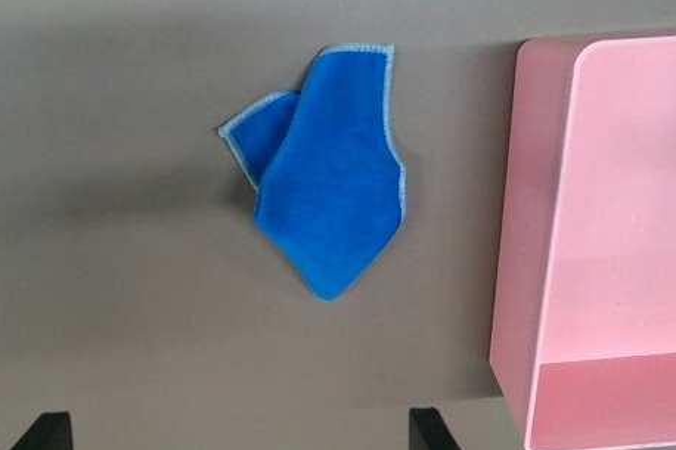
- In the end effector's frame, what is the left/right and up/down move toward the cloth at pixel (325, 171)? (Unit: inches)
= right: 1.8; up: 2.3
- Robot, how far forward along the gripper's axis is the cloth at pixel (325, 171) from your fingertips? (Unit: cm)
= 27.2
